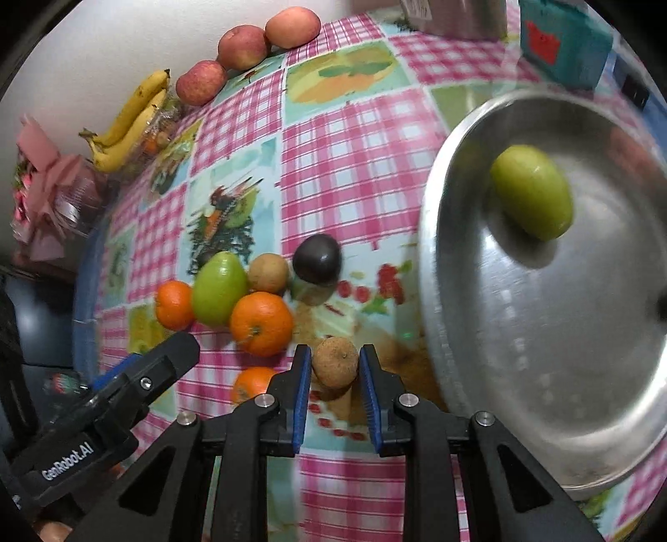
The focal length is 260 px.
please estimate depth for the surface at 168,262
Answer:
22.3cm
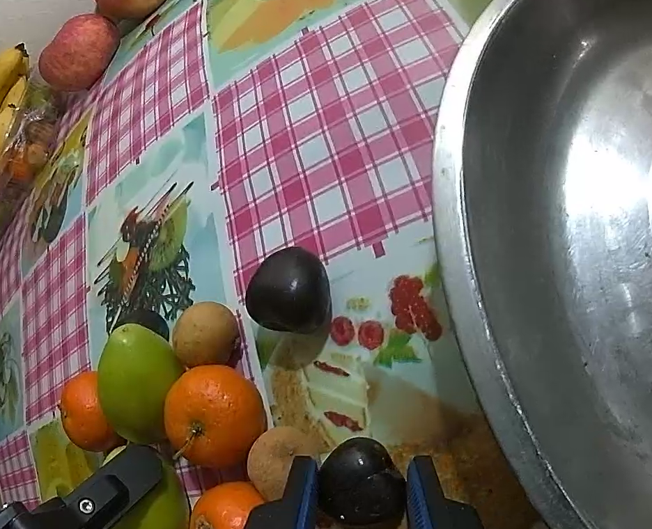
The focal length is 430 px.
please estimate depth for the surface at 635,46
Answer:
11.2cm
